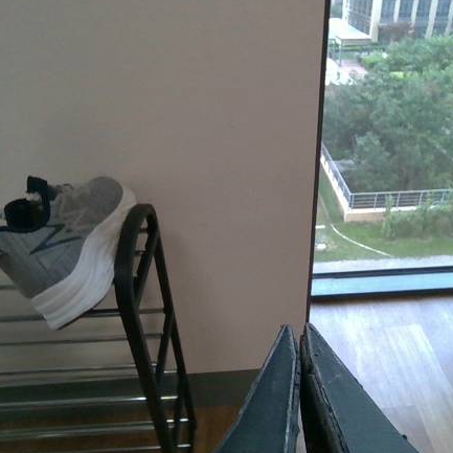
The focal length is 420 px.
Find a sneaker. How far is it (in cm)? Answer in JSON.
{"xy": [53, 248], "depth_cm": 39.5}
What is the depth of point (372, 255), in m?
1.17
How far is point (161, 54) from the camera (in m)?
0.49
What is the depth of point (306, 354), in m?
0.09
